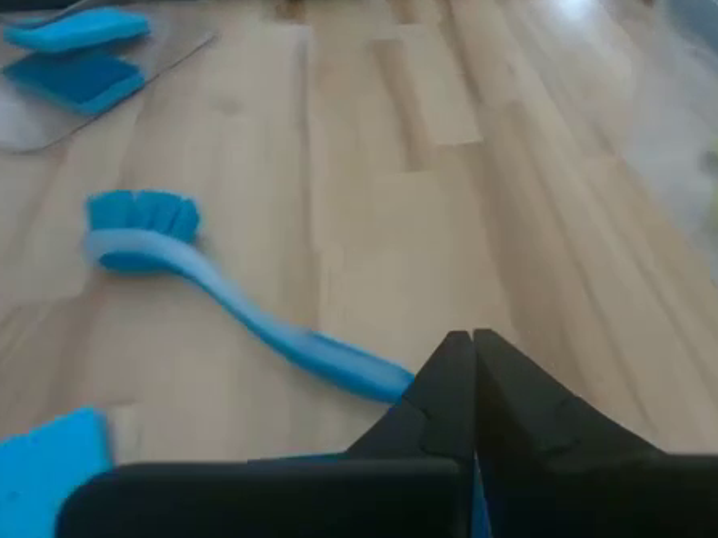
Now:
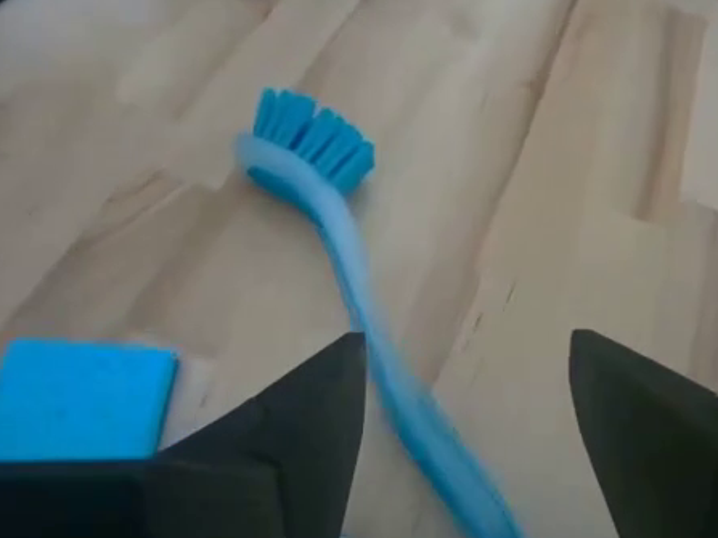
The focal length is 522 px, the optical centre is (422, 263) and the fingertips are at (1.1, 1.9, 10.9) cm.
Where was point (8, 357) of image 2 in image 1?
out of view
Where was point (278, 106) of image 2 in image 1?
[102, 203]
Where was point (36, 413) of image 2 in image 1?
out of view
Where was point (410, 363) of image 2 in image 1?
[297, 330]
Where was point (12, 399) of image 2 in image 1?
out of view
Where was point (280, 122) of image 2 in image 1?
[109, 212]
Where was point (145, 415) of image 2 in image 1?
[90, 457]
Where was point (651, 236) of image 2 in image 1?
[426, 179]
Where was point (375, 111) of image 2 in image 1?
[186, 184]
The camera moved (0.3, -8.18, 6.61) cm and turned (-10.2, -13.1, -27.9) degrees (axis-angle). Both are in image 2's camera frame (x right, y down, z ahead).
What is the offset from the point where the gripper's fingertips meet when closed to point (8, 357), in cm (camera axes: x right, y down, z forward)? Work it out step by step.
In image 1: out of view, so can't triangulate
Estimated depth ≈ 20.7 cm
Right of the camera ≈ -16.6 cm
Down from the camera ≈ 3.8 cm
Offset = (right, down, depth) − fingertips = (-16.6, 3.8, 20.7) − (1.1, 1.9, 10.9) = (-17.7, 1.9, 9.8) cm
Would closing now pinch that exact spot? no
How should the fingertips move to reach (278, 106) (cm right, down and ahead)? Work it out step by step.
In image 1: (102, 203)
Lens distortion: small
With the camera's turn undone = (102, 203) rotated by (10.2, 13.1, 27.9) degrees = (313, 7)
Parallax in y = 7 − 106 = -99 px
Pixels from centre = 7 − 263 = -256 px
Depth = (focal length × move down − pixels from centre × move ahead) / parallax = (522 × (-8.18) − (-256) × 6.61) / (-99) = (-4269.96 − (-1692.16)) / (-99) = -2577.8 / (-99) = 26.0 cm
Right of the camera = (x − centre x) × depth / focal length = (278 − 422) × 26.0 / 522 = -7.2 cm
Down from the camera = (y − centre y) × depth / focal length = (106 − 263) × 26.0 / 522 = -7.8 cm
Offset = (right, down, depth) − fingertips = (-7.2, -7.8, 26.0) − (1.1, 1.9, 10.9) = (-8.3, -9.7, 15.1) cm
Would closing now pinch that exact spot? no
